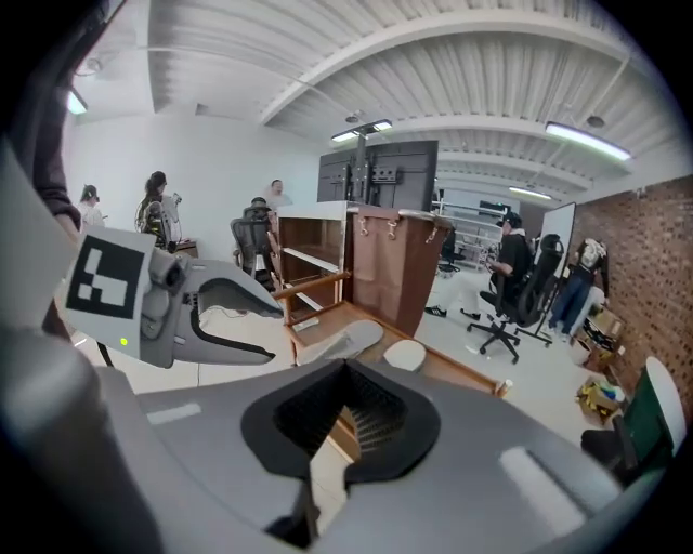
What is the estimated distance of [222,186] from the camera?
208.5 centimetres

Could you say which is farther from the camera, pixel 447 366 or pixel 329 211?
pixel 329 211

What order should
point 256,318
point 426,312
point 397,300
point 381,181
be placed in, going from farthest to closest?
point 426,312
point 256,318
point 381,181
point 397,300

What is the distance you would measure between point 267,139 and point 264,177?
762 mm

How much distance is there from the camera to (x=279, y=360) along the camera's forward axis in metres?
1.129

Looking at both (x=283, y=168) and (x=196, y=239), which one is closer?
(x=196, y=239)

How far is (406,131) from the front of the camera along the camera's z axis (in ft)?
7.237

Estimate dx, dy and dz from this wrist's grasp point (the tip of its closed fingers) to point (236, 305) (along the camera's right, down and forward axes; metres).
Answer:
(-0.127, -0.019, 0.069)

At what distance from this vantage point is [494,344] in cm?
132.8

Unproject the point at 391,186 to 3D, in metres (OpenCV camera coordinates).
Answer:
(0.345, -0.714, 1.167)

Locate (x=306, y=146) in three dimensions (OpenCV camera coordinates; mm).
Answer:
(-840, -2736, 2836)

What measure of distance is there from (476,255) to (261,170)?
17.794ft

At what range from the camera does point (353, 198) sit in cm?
135.1

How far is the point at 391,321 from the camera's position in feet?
2.073

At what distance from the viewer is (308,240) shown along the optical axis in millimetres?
1368

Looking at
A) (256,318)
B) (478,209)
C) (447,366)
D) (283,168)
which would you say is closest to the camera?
(447,366)

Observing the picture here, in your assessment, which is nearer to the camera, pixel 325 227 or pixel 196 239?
pixel 325 227

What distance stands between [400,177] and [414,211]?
2.824 feet

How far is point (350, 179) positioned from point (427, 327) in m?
1.694

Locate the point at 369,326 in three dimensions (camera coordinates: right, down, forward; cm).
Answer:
(7.9, 17.0, 56.1)

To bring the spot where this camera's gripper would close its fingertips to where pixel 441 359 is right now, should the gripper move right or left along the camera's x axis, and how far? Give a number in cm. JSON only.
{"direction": "right", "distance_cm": 29.7}

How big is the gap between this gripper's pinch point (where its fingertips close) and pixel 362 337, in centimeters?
42.4

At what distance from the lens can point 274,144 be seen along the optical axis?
240.3 cm

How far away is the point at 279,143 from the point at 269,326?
126.27 inches

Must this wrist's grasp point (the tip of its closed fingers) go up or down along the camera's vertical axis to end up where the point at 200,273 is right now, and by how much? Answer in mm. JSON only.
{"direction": "up", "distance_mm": 58}

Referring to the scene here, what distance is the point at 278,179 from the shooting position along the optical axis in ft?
8.829

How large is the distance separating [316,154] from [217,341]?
13.220 feet
